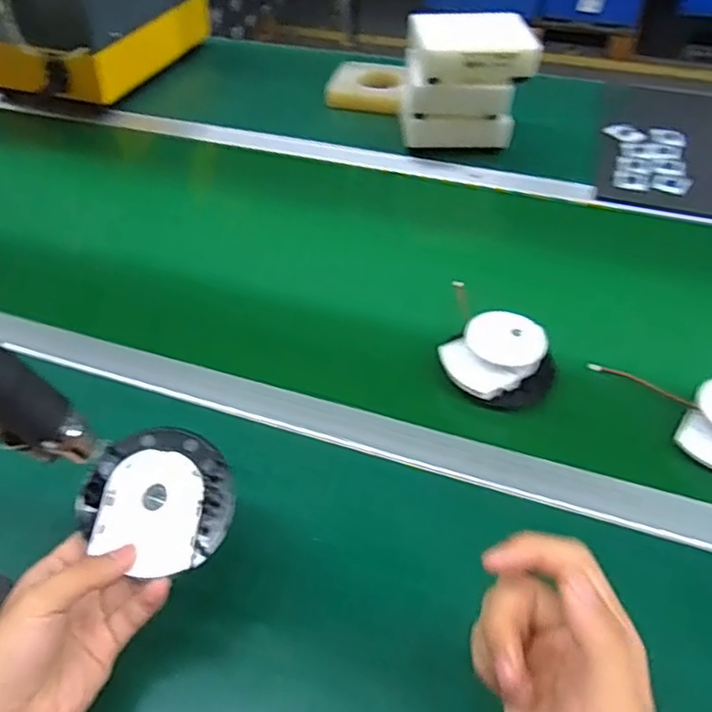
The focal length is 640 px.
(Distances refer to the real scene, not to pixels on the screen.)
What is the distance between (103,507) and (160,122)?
2.214 feet

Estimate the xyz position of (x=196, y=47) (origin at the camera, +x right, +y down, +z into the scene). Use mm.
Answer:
(-285, -546, 1092)

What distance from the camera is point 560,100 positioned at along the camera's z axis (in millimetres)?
999

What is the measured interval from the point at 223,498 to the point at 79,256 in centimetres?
102.5

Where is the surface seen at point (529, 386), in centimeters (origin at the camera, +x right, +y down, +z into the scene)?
(14.8, 2.6, 57.5)

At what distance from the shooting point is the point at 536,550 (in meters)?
0.315

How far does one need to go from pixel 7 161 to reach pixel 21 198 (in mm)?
91

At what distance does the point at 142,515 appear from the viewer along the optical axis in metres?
0.394

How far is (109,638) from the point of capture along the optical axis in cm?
37.6

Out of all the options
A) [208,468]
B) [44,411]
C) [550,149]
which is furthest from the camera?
[550,149]

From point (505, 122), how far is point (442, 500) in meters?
0.557

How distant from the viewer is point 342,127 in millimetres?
1008

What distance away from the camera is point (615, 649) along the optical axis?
0.281m

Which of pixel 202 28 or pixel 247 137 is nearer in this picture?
pixel 247 137

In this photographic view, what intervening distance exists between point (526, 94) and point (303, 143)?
0.370 metres

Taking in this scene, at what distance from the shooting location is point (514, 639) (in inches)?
12.27

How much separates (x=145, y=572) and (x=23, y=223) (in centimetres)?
105.3

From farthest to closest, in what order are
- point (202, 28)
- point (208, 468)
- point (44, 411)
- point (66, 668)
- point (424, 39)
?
point (202, 28) > point (424, 39) > point (208, 468) > point (66, 668) > point (44, 411)

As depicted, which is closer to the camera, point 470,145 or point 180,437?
point 180,437

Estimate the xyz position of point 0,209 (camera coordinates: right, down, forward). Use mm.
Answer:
(-688, -283, 1164)

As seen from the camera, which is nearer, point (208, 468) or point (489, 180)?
point (208, 468)

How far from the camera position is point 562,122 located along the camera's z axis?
0.961m

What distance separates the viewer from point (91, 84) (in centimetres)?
90.3
